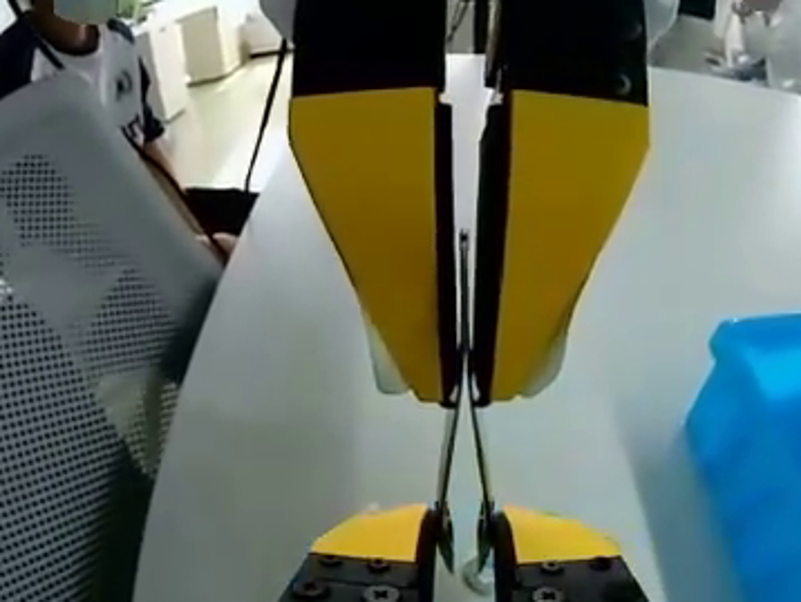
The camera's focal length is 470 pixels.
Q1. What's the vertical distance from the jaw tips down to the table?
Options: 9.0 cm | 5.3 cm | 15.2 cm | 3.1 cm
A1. 3.1 cm

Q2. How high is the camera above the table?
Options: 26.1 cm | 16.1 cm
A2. 16.1 cm

